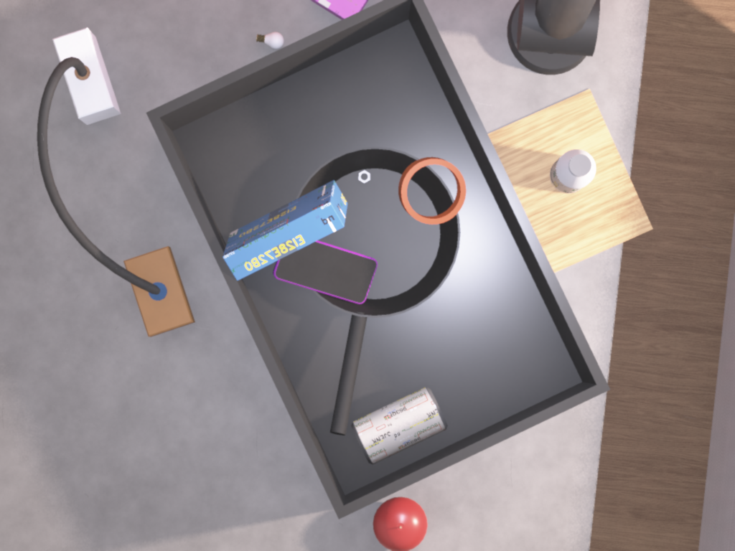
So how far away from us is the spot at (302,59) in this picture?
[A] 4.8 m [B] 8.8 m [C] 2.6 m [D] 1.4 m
C

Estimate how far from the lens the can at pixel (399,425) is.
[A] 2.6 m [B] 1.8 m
A

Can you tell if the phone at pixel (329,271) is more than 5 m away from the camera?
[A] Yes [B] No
B

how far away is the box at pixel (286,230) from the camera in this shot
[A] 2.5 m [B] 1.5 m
A

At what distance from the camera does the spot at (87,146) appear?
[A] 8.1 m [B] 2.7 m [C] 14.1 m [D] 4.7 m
B

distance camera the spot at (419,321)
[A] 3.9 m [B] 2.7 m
B

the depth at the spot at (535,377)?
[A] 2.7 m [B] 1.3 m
A

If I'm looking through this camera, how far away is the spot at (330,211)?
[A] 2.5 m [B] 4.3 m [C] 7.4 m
A

